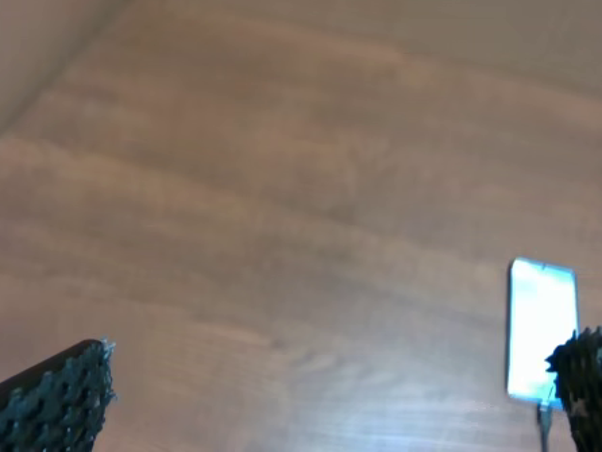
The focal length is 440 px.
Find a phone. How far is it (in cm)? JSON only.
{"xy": [544, 316], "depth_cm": 49.3}
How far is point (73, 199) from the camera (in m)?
0.550
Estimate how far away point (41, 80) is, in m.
0.658
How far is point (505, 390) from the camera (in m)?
0.451
